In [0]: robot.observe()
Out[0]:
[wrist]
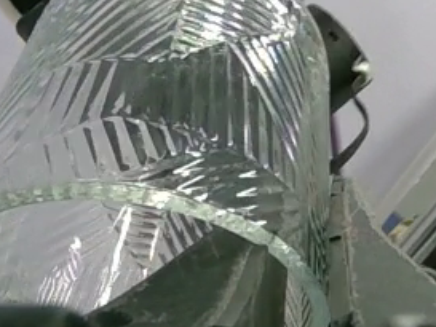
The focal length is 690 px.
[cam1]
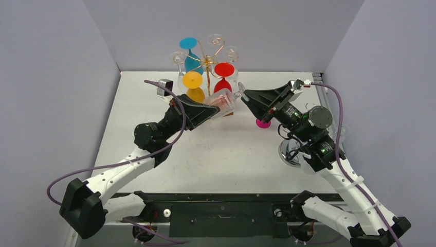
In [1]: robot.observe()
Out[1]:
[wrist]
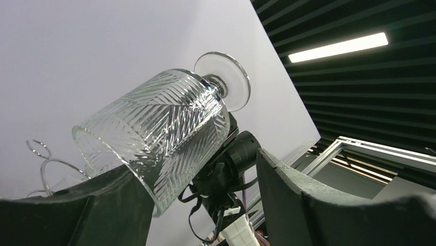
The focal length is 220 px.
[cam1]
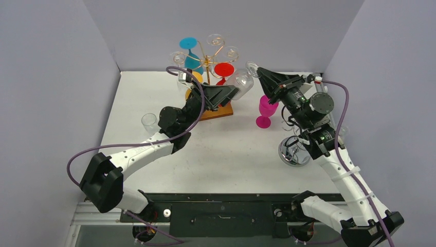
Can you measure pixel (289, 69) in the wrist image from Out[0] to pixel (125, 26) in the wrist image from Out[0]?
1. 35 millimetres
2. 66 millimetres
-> 1
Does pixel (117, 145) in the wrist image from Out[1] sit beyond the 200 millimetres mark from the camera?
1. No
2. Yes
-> 1
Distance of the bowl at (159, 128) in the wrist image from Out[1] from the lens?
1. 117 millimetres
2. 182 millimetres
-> 1
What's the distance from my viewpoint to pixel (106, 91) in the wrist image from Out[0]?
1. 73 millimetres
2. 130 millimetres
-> 2
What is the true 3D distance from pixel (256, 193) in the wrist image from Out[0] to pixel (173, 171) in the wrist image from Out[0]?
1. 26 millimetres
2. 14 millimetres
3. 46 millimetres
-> 2
